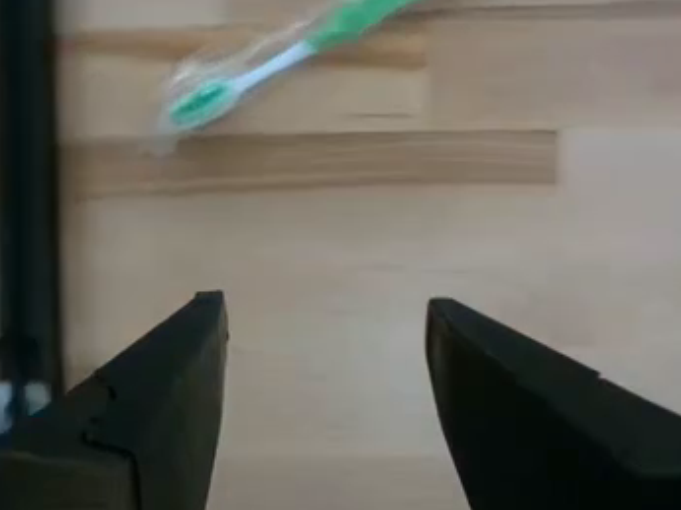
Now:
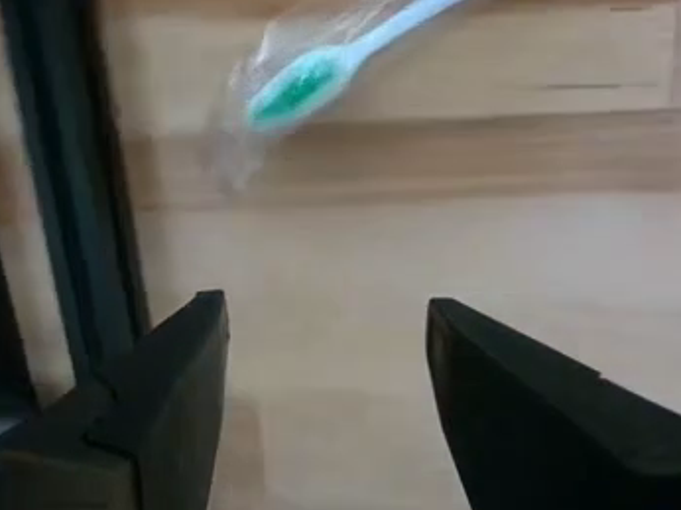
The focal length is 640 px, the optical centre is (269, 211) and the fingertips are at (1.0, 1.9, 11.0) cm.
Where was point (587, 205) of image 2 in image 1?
[377, 194]
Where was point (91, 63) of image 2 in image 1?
[49, 81]
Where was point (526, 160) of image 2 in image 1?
[340, 162]
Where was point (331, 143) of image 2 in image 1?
[216, 149]
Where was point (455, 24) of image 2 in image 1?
[297, 74]
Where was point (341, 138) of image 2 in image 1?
[222, 146]
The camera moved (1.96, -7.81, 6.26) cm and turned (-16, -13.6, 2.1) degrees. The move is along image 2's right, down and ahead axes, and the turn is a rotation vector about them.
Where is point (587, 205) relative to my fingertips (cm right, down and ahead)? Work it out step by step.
Same point in image 1: (377, 194)
Lens distortion: small
With the camera's turn undone = (377, 194) rotated by (16, 13.6, -2.1) degrees = (550, -8)
Parallax in y = -8 − 205 = -213 px
Pixels from centre = -8 − 211 = -219 px
Depth = (focal length × move down − pixels from centre × move ahead) / parallax = (640 × (-7.81) − (-219) × 6.26) / (-213) = (-4998.4 − (-1370.94)) / (-213) = -3627.46 / (-213) = 17.0 cm
Right of the camera = (x − centre x) × depth / focal length = (587 − 269) × 17.0 / 640 = 8.4 cm
Down from the camera = (y − centre y) × depth / focal length = (205 − 211) × 17.0 / 640 = -0.2 cm
Offset = (right, down, depth) − fingertips = (8.4, -0.2, 17.0) − (1.0, 1.9, 11.0) = (7.4, -2.1, 6.0) cm
Is that point where the fingertips would close? no
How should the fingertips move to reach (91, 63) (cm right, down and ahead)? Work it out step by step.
Same point in image 1: (49, 81)
Lens distortion: small
With the camera's turn undone = (49, 81) rotated by (16, 13.6, -2.1) degrees = (188, -103)
Parallax in y = -103 − 63 = -166 px
Pixels from centre = -103 − 211 = -314 px
Depth = (focal length × move down − pixels from centre × move ahead) / parallax = (640 × (-7.81) − (-314) × 6.26) / (-166) = (-4998.4 − (-1965.64)) / (-166) = -3032.76 / (-166) = 18.3 cm
Right of the camera = (x − centre x) × depth / focal length = (91 − 269) × 18.3 / 640 = -5.1 cm
Down from the camera = (y − centre y) × depth / focal length = (63 − 211) × 18.3 / 640 = -4.2 cm
Offset = (right, down, depth) − fingertips = (-5.1, -4.2, 18.3) − (1.0, 1.9, 11.0) = (-6.1, -6.1, 7.3) cm
Is that point where the fingertips would close? no
